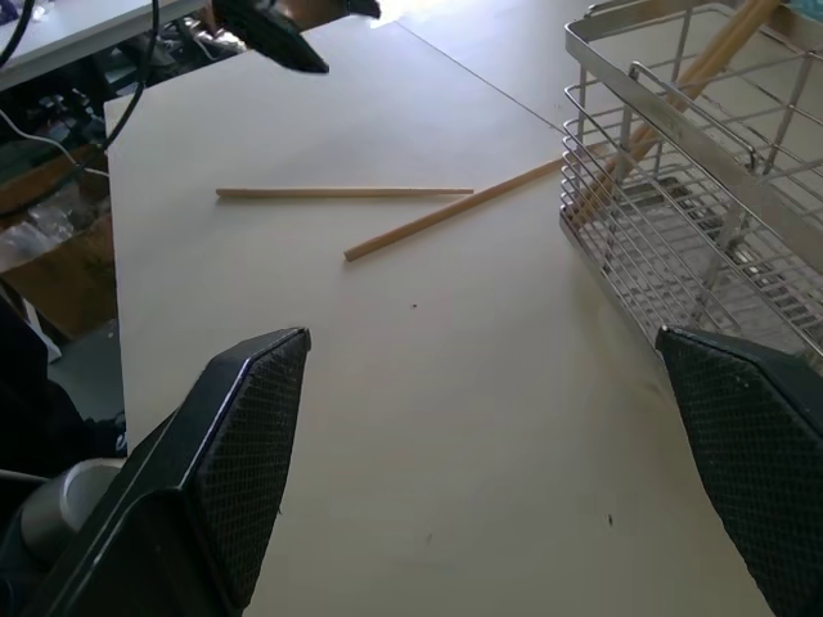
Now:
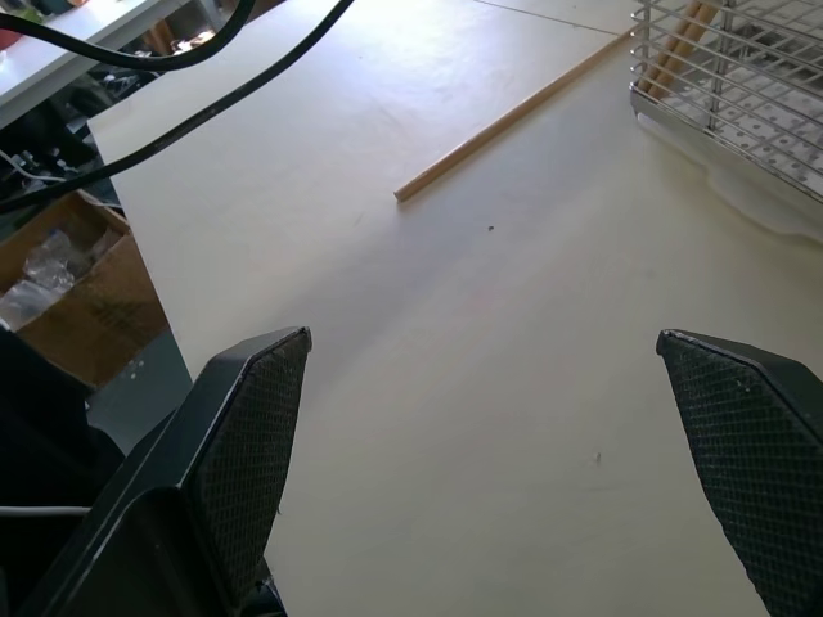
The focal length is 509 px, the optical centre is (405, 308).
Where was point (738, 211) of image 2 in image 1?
[613, 348]
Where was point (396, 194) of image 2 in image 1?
[345, 253]
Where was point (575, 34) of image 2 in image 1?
[547, 133]
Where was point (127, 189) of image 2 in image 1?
[117, 183]
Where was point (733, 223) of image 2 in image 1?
[605, 358]
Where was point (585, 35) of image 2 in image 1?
[556, 137]
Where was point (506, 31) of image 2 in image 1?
[490, 113]
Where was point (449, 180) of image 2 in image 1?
[390, 251]
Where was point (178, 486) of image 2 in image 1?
on the gripper
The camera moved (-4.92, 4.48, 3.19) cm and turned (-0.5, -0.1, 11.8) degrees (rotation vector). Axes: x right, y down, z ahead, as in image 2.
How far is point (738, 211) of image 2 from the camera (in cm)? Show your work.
Same point in image 1: (613, 348)
Lens distortion: small
Corrected for the turn = (613, 348) rotated by (0.5, 0.1, -11.8) degrees = (617, 300)
Shift in x = 617 - 738 = -121 px
Pixels from centre = 617 - 405 = 212 px
Depth = (focal length * move right - pixels from centre * move ahead) / shift = (509 * (-4.92) - 212 * 3.19) / (-121) = (-2504.28 - 676.28) / (-121) = -3180.56 / (-121) = 26.3 cm
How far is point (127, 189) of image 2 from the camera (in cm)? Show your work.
Same point in image 1: (117, 183)
Lens distortion: small
Corrected for the turn = (117, 183) rotated by (0.5, 0.1, -11.8) degrees = (98, 240)
Shift in y = 240 - 189 = 51 px
Pixels from centre = 240 - 308 = -68 px
Depth = (focal length * move down - pixels from centre * move ahead) / shift = (509 * 4.48 - (-68) * 3.19) / 51 = (2280.32 - (-216.92)) / 51 = 2497.24 / 51 = 49.0 cm
